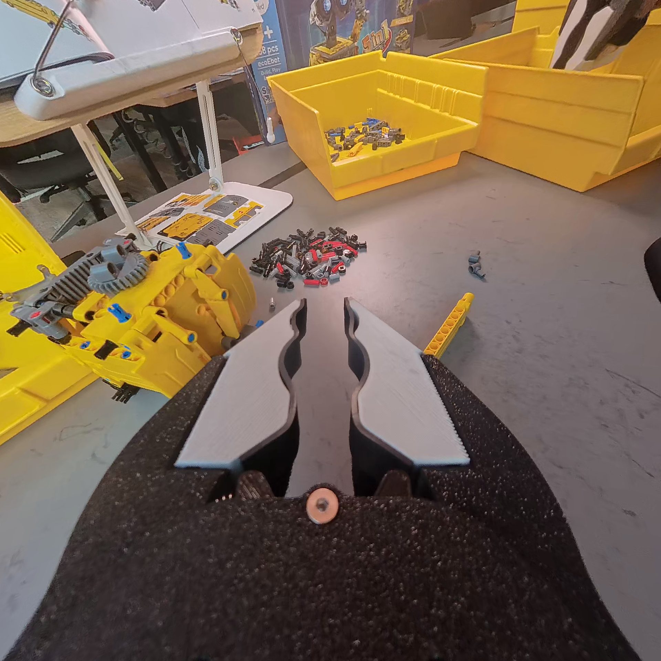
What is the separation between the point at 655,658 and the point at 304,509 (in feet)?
0.57

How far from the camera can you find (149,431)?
70 millimetres

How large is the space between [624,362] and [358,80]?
0.59 metres

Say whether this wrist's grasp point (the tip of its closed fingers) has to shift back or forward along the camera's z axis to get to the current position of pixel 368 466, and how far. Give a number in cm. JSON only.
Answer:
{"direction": "back", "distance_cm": 7.7}

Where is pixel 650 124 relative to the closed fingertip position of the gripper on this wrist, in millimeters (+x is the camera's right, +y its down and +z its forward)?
(424, -259, 215)

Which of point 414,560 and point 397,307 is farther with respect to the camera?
point 397,307

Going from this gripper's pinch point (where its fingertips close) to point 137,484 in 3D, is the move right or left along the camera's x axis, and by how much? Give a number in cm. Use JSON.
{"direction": "left", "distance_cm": 4.1}

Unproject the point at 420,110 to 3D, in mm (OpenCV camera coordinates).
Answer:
(141, -343, 431)

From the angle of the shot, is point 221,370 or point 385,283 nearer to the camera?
point 221,370

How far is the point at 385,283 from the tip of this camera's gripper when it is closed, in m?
0.13

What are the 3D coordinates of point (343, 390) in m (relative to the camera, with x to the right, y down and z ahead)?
(0.010, 0.043, 0.200)

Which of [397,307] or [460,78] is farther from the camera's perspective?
[460,78]

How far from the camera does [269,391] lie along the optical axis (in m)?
0.08

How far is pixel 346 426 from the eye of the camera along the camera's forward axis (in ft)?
0.60

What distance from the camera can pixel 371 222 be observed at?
1.100ft

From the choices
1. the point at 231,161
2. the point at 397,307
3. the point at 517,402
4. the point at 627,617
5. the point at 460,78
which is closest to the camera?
the point at 627,617

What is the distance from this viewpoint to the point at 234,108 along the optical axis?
76.97 inches

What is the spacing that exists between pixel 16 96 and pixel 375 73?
1.751ft

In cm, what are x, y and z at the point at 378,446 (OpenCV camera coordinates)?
(1.2, 2.9, 6.9)

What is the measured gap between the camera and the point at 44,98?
7.25 inches

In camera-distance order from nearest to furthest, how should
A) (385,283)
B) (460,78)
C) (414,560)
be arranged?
(414,560) → (385,283) → (460,78)

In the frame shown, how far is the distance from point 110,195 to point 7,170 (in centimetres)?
209.7

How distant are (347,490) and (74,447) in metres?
0.20

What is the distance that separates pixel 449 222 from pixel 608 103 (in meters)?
0.16

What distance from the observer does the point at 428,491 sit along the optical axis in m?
0.06

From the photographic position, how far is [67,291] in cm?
16.5

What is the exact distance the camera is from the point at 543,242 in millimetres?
273
